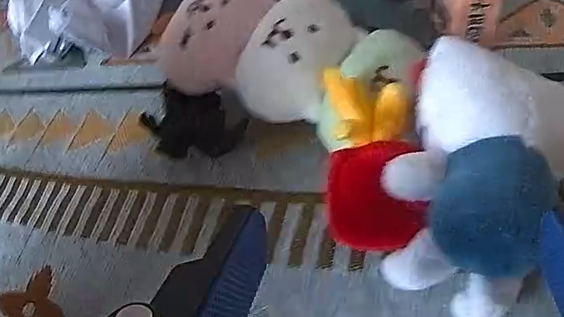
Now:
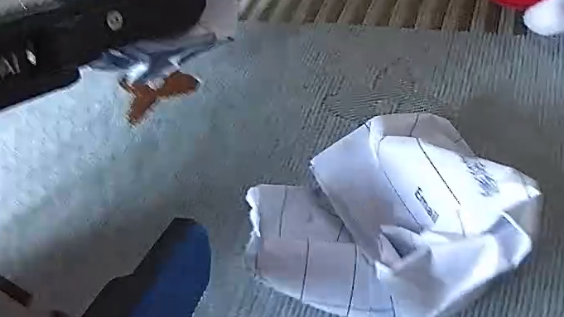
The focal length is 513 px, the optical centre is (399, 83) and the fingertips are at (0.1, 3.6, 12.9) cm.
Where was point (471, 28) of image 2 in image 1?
[334, 264]
